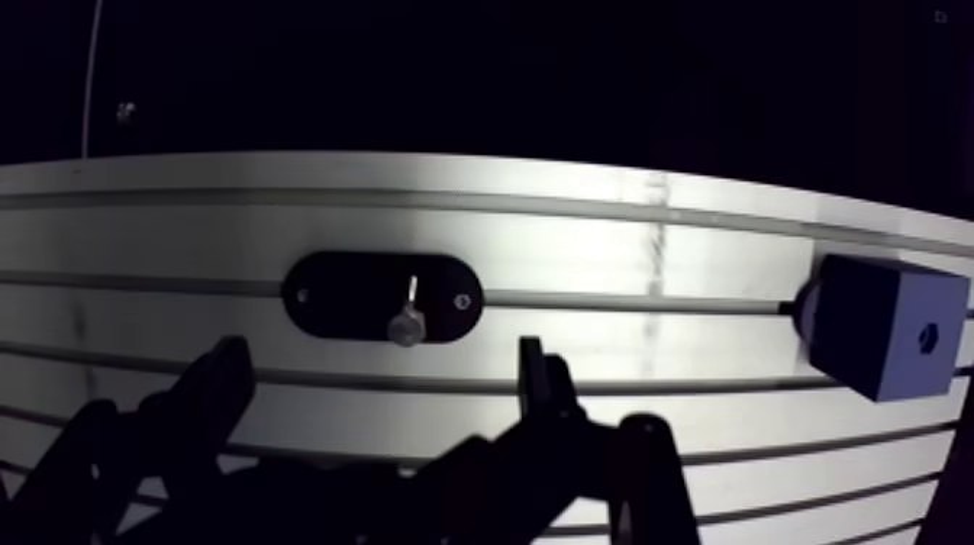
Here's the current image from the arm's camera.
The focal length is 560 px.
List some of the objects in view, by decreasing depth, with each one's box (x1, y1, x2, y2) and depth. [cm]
- black oval plate: [281, 252, 484, 344]; 27.6 cm
- metal bolt: [116, 101, 136, 125]; 26.1 cm
- metal bolt: [917, 323, 939, 355]; 25.0 cm
- blue box: [800, 255, 970, 402]; 24.5 cm
- metal bolt: [387, 275, 426, 348]; 24.0 cm

